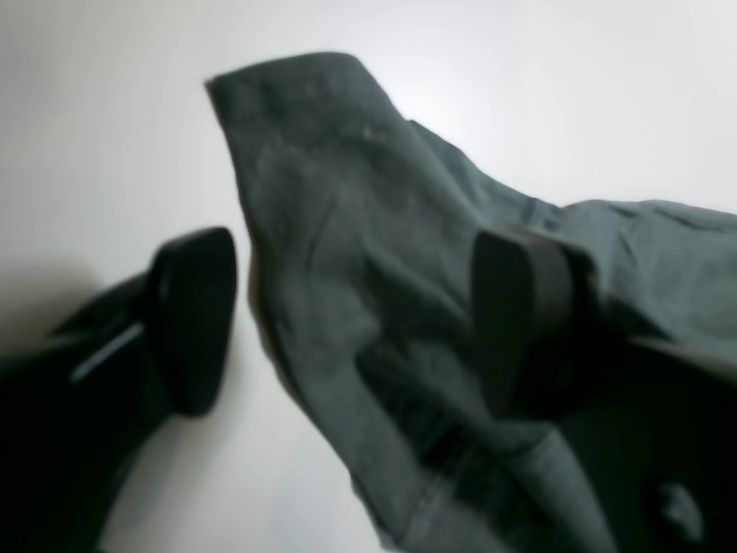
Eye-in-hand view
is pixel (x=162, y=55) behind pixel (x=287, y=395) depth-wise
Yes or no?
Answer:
no
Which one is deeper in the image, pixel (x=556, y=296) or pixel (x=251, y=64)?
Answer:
pixel (x=251, y=64)
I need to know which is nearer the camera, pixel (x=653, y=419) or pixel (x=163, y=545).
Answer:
pixel (x=653, y=419)
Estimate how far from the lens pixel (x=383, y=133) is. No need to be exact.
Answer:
172 mm
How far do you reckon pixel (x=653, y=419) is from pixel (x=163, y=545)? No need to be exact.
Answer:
154 mm
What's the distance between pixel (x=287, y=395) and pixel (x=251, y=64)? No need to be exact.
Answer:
118 mm
